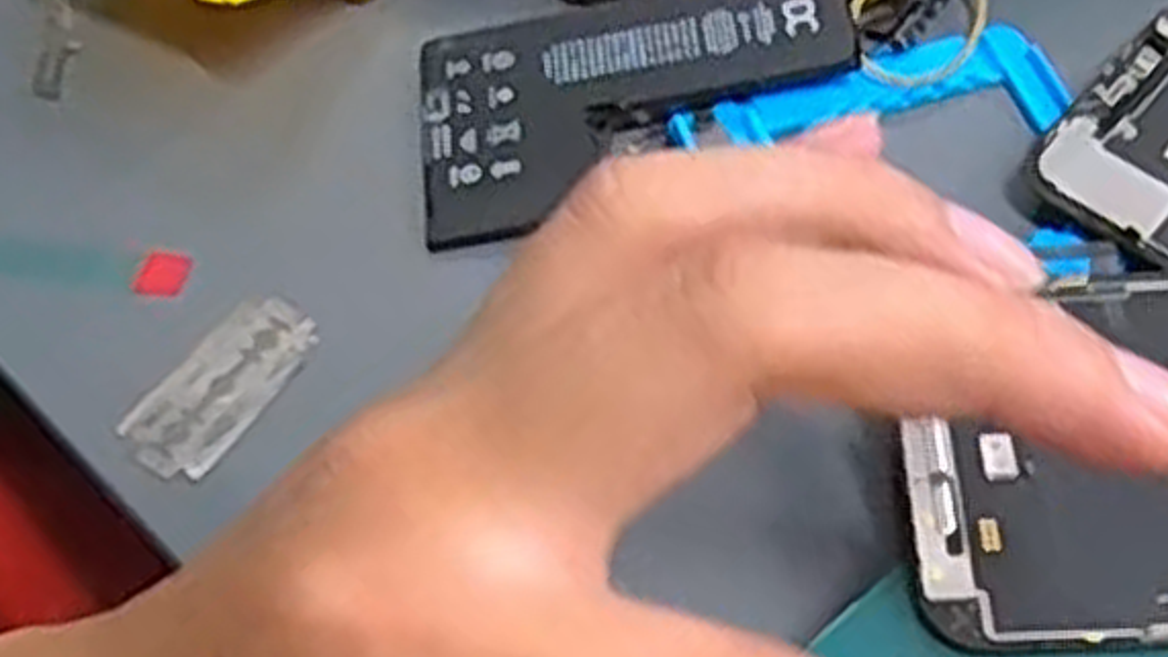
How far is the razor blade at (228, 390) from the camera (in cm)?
29.1
